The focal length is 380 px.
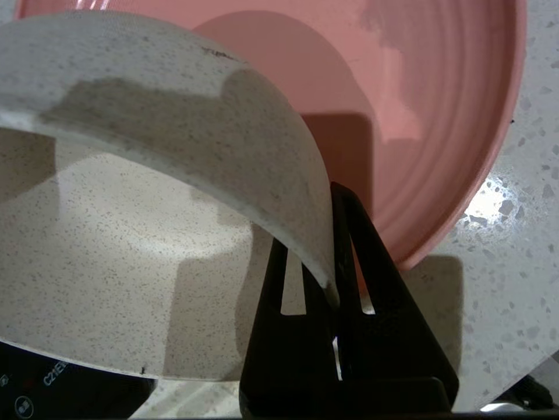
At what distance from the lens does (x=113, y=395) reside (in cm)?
18.9

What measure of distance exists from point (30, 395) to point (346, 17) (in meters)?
0.236

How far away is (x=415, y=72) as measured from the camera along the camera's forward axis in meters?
0.137

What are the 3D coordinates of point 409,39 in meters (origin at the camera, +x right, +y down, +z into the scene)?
(0.047, -0.062, 0.137)

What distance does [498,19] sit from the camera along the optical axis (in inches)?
4.60

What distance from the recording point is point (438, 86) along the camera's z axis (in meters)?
0.134

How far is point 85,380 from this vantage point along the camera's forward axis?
19.1 cm

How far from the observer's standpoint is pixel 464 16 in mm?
125

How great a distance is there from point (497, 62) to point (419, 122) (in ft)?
0.099

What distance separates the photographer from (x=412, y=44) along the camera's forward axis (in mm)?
136

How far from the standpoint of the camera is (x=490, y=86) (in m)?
0.122

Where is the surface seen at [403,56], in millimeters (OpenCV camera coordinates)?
(46, -56, 138)

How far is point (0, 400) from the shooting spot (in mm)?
202

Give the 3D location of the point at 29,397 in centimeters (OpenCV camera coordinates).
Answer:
(-13.0, 9.8, 19.8)
